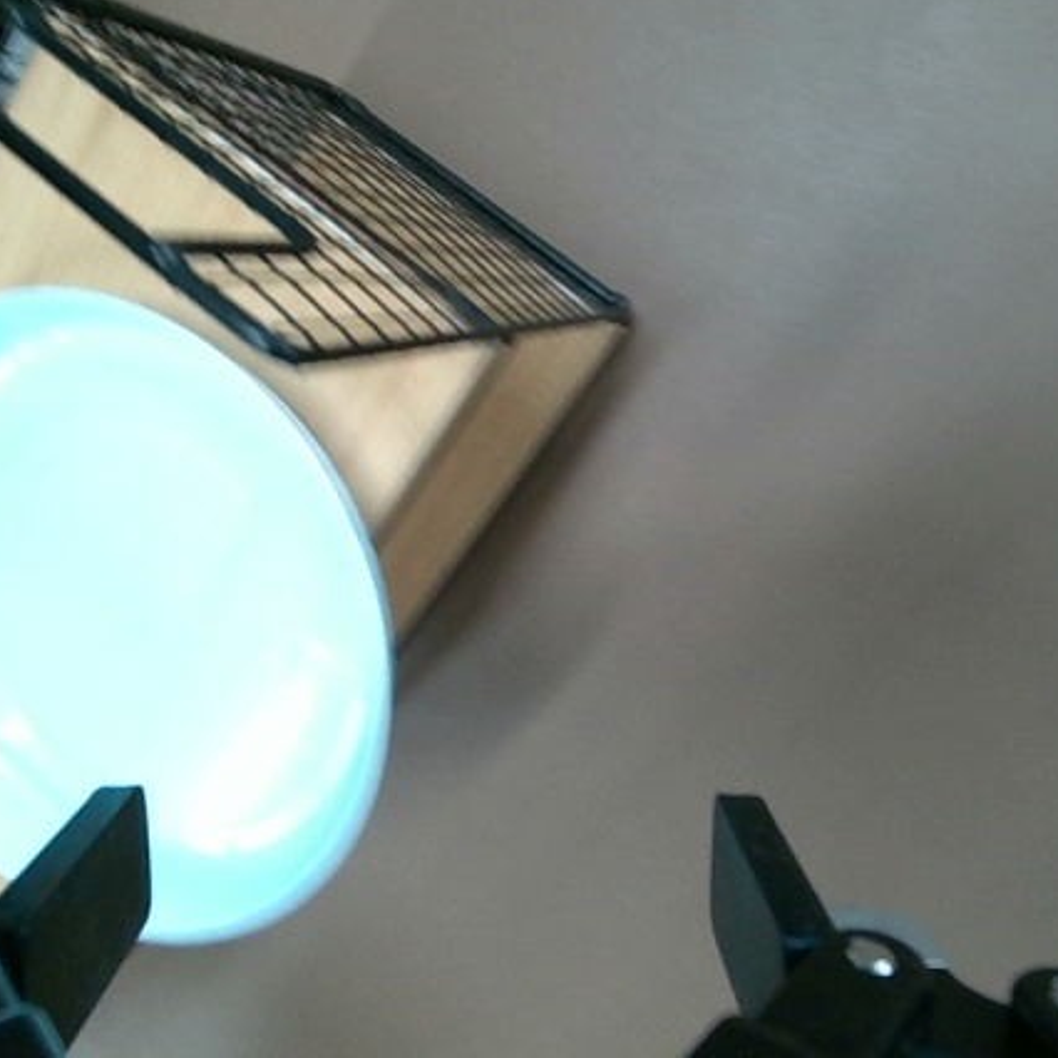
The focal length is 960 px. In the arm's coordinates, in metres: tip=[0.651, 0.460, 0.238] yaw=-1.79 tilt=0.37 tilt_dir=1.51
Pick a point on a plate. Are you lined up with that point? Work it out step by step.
Plate: at (108, 572)
Going straight down, the gripper lands at: (688, 511)
Error right in the image: about -0.139 m
Error up in the image: about 0.010 m, after correcting for the viewing angle (in raw pixels, the point is below the landing spot)
Image right, in the arm's axes = (cos(yaw), sin(yaw)) = (cos(-1.79), sin(-1.79)) = (-0.217, -0.976)
Image up, in the arm's axes = (-sin(yaw), cos(yaw)) = (0.976, -0.217)
Move = error right * image right + error up * image up = -0.139 * (-0.217, -0.976) + 0.010 * (0.976, -0.217) = (0.040, 0.133) m
Target = tip + move = (0.651, 0.460) + (0.040, 0.133) = (0.691, 0.593) m
Length of the move = sqrt(0.040^2 + 0.133^2) = 0.139 m
Lined up (within 0.02 m)? 0.139 >= 0.02, so no
